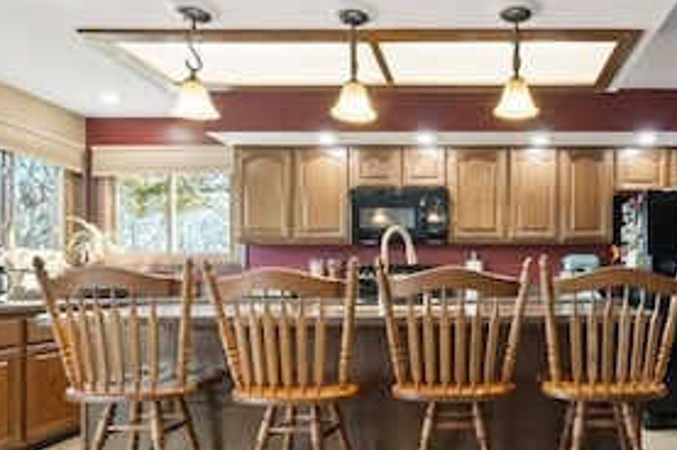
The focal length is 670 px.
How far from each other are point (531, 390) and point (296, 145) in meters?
3.27

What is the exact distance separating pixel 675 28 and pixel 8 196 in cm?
449

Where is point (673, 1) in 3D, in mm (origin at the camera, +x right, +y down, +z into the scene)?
(1281, -863, 2398)

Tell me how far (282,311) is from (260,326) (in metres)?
0.13

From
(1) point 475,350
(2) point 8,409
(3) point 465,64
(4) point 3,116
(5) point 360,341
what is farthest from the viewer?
(4) point 3,116

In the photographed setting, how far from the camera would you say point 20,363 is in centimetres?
417

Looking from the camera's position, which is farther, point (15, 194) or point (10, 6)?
point (15, 194)

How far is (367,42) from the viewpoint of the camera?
312cm

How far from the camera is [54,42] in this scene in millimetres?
4195

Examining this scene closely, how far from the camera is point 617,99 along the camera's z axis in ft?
14.7

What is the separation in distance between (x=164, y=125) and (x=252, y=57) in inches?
102

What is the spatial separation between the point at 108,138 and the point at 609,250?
4.08m

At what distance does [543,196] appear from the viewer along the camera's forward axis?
493 cm

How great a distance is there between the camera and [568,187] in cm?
488

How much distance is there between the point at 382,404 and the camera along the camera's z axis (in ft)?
8.82

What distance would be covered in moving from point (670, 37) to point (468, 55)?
116 centimetres

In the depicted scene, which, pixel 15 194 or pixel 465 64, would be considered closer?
pixel 465 64

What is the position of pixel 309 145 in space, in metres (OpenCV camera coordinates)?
(-0.17, -0.60, 5.37)

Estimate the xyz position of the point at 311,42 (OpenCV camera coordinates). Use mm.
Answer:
(-83, -801, 3135)

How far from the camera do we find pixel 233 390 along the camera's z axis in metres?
2.66

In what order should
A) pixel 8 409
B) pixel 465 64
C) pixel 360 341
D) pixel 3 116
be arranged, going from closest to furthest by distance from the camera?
pixel 360 341
pixel 465 64
pixel 8 409
pixel 3 116

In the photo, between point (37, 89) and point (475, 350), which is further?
point (37, 89)

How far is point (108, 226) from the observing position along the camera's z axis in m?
6.00
